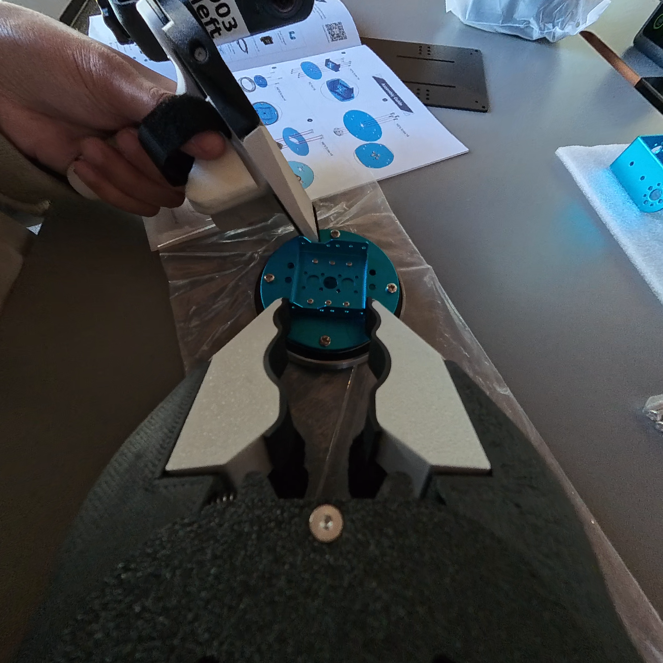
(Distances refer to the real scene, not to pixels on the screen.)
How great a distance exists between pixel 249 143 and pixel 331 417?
0.504 ft

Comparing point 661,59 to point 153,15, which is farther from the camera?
point 661,59

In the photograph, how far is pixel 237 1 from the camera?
0.566ft

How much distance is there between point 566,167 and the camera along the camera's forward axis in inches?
9.93

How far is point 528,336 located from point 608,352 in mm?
49

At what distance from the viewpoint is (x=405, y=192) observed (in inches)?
9.24

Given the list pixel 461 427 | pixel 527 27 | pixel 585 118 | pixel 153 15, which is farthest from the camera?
pixel 527 27

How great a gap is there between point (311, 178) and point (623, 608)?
12.39 inches

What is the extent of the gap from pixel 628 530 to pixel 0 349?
358 mm

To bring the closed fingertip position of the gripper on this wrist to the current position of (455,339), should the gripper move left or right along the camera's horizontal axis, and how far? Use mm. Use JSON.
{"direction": "right", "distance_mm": 80}

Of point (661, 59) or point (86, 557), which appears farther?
point (661, 59)

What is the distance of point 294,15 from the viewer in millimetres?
185

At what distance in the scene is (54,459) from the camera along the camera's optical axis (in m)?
0.144

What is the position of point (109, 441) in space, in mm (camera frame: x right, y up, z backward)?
(-118, -59, -148)

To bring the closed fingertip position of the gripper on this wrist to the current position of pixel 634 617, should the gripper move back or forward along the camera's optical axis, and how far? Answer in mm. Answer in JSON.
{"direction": "back", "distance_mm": 30}

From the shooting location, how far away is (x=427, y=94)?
0.296 m

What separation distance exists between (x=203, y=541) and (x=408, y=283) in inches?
7.11

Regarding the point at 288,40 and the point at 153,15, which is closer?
the point at 153,15

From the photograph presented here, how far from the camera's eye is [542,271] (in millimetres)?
202

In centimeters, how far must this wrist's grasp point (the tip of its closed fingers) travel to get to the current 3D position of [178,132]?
11.4

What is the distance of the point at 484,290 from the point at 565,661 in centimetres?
19.0

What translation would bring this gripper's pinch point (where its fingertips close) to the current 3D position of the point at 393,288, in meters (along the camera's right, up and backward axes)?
(0.038, 0.010, -0.012)

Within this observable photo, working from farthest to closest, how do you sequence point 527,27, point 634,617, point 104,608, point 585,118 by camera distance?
point 527,27 → point 585,118 → point 634,617 → point 104,608

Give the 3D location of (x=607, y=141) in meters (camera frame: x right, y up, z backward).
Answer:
(0.267, 0.185, -0.269)

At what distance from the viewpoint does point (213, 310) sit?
0.183 metres

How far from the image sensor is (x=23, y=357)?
0.167 meters

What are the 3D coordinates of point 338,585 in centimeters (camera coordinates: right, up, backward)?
(0.1, -3.9, -4.3)
